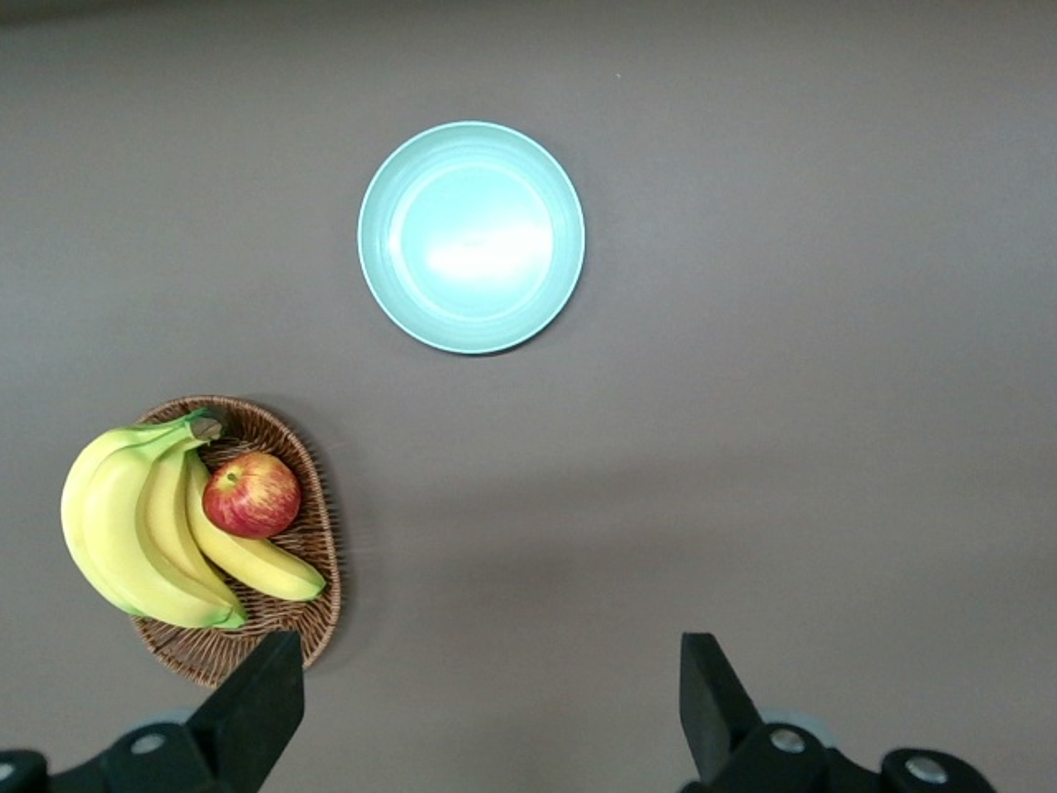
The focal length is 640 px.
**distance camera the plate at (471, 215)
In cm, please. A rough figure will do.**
About 57 cm

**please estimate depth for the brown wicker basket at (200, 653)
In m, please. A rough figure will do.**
About 0.60 m

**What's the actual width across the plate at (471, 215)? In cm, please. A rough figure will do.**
About 20 cm

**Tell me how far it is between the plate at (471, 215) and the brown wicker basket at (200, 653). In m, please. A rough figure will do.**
About 0.48 m

